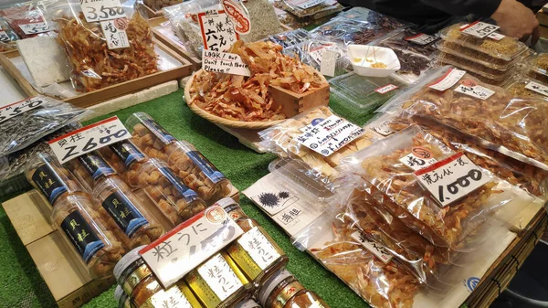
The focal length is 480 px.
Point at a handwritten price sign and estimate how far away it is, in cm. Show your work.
Position in the image: (89, 139)
Endpoints: (53, 151), (124, 126)
Span in pixels = √((124 - 53)² + (151 - 126)²) = 75 px
True span ≈ 12.7 cm
Depth = focal length × true span / span in pixels = 480 × 12.7 / 75 = 81.3 cm
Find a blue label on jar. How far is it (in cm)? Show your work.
Position in the image: (81, 236)
Endpoints: (68, 215), (94, 254)
Span in pixels = √((94 - 68)² + (254 - 215)²) = 47 px
True span ≈ 6.6 cm
Depth = focal length × true span / span in pixels = 480 × 6.6 / 47 = 67.4 cm
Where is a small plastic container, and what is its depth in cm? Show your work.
Position in the image: (87, 234)
Endpoints: (61, 196), (111, 273)
Span in pixels = √((111 - 61)² + (273 - 196)²) = 92 px
True span ≈ 12.9 cm
Depth = focal length × true span / span in pixels = 480 × 12.9 / 92 = 67.3 cm
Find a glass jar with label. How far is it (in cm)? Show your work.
Position in the image: (253, 246)
Endpoints: (226, 198), (269, 276)
Span in pixels = √((269 - 226)² + (276 - 198)²) = 89 px
True span ≈ 11.4 cm
Depth = focal length × true span / span in pixels = 480 × 11.4 / 89 = 61.5 cm
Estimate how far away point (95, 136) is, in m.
0.81
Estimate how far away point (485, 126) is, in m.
0.89
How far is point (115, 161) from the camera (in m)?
0.81
